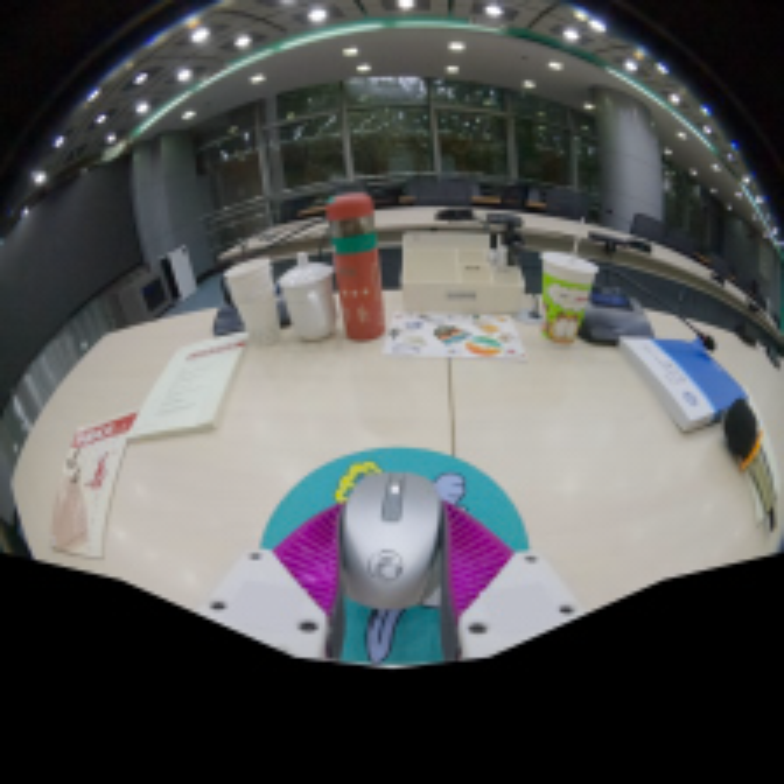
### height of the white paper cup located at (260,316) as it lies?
8.1 cm

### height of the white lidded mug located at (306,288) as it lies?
11.2 cm

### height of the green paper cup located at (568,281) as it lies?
13.4 cm

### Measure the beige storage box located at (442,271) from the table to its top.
11.3 cm

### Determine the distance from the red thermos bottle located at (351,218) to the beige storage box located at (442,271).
22.3 cm

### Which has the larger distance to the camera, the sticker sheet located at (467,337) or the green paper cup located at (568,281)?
The sticker sheet

